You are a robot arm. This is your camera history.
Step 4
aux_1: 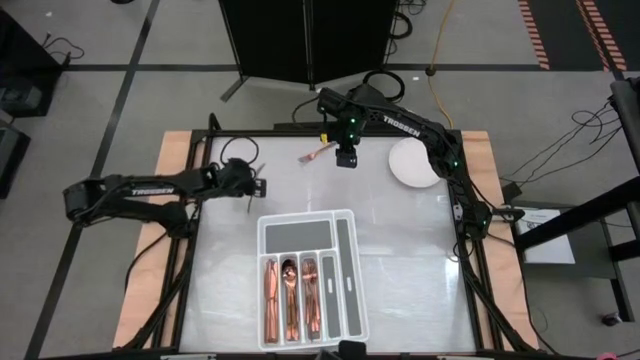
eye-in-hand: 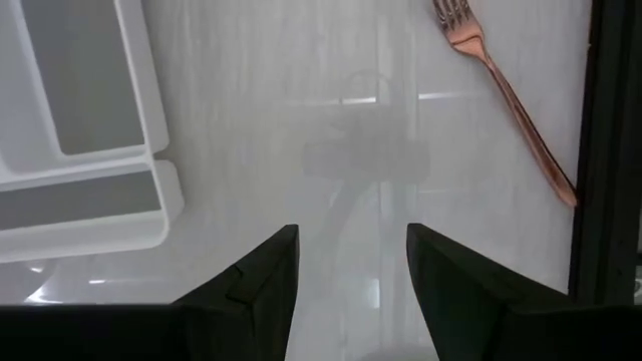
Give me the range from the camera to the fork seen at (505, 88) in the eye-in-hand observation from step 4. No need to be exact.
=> Around 23 cm.
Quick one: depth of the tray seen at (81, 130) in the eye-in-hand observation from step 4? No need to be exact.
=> 27 cm or so.
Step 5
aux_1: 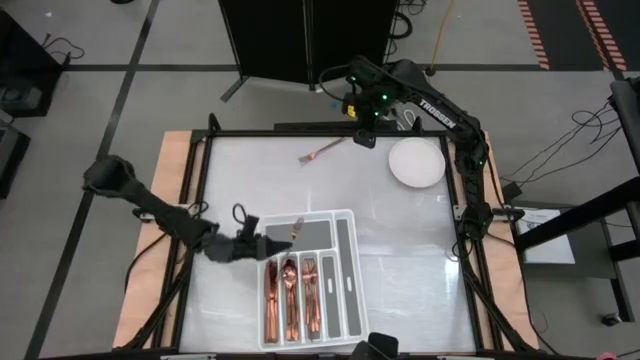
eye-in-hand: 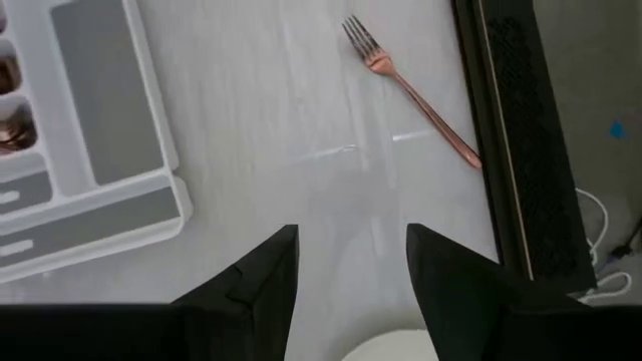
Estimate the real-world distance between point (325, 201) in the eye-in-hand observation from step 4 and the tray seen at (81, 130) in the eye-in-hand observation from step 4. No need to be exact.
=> Best guess: 21 cm.
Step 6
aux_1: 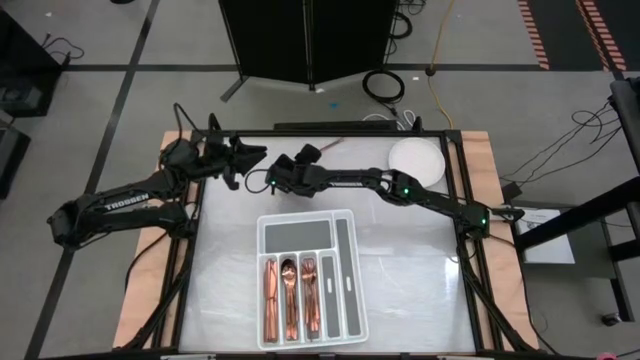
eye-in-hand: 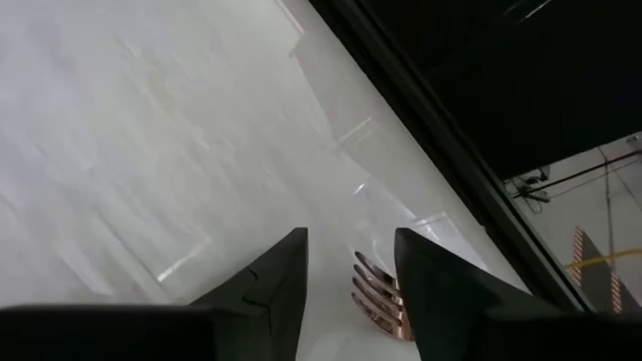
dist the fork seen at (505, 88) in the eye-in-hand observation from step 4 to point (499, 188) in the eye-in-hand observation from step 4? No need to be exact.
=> 7 cm
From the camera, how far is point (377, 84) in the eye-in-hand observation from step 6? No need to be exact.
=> The camera is 17 cm from point (377, 84) in the eye-in-hand observation from step 6.
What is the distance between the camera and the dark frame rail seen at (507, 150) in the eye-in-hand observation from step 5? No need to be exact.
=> Close to 32 cm.
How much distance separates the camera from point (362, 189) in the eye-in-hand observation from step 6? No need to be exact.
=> I'd estimate 13 cm.
